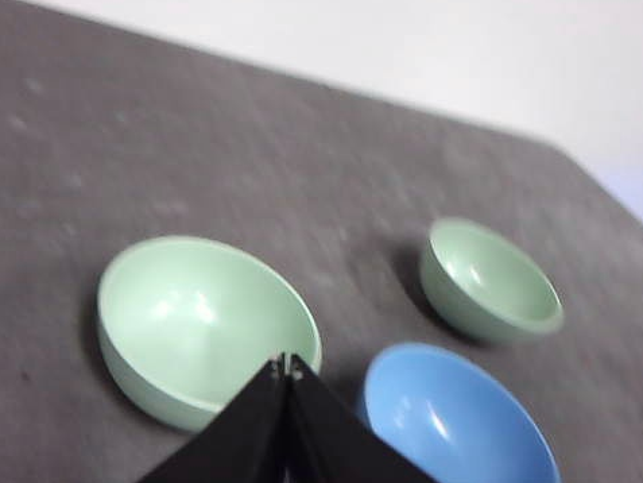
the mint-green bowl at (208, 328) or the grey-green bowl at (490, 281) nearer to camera the mint-green bowl
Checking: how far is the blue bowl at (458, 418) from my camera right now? 17.0 inches
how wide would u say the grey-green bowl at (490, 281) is 5.1 inches
